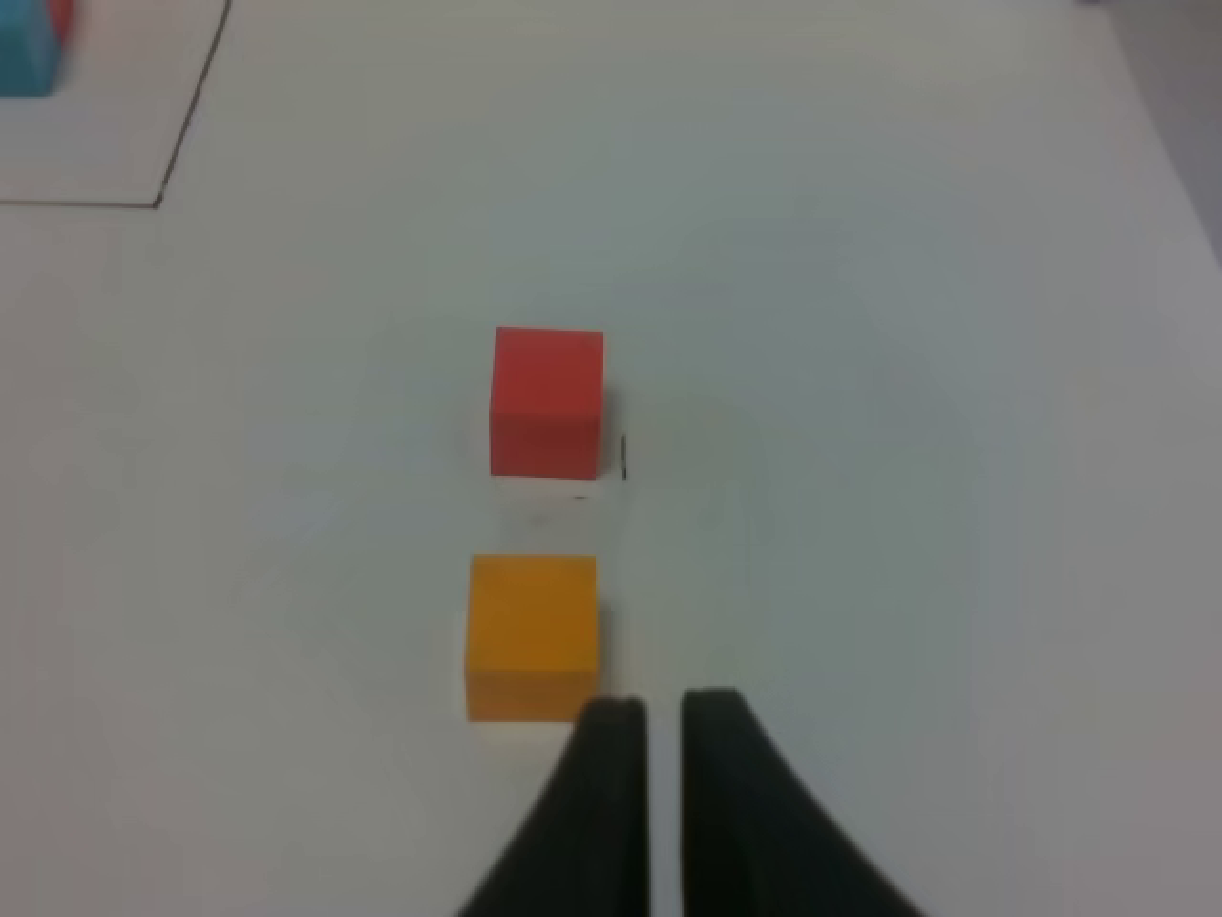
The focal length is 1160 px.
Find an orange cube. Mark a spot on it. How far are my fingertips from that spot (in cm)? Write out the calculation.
Where the fingertips would meet: pixel (639, 749), depth ≈ 12.0 cm
Orange cube: pixel (531, 616), depth ≈ 35.9 cm
Ahead = object depth - fingertip depth = 35.9 - 12.0 = 23.9 cm
Right of the fingertips ≈ -2.8 cm
Down from the fingertips ≈ 1.8 cm
Total distance = sqrt(ahead^2 + right^2 + down^2) = sqrt(23.9^2 + (-2.8)^2 + 1.8^2) = 24.1 cm
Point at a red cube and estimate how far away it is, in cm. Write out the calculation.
Pixel: (545, 415)
Opposite edges: (542, 477), (550, 330)
Size in pixels = sqrt((550 - 542)^2 + (477 - 330)^2) = 147 px
Real size ≈ 5.5 cm
Depth = focal length * real size / size in pixels = 1160 * 5.5 / 147 = 43.4 cm
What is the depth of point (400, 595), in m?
0.40
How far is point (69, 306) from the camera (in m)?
0.47
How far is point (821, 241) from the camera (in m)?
0.53
